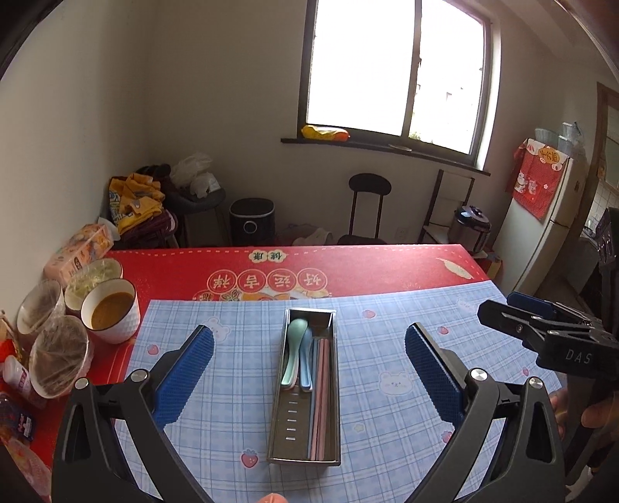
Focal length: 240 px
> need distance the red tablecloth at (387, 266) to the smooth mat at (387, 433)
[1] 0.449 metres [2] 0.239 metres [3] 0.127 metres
1
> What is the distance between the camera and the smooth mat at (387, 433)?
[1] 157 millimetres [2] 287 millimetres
2
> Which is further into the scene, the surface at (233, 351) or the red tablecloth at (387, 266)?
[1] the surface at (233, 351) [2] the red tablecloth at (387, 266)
2
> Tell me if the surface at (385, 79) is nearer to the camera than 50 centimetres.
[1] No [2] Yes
1
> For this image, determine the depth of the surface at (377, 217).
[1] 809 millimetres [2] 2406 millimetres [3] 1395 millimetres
3
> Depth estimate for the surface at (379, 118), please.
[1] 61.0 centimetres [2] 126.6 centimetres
2
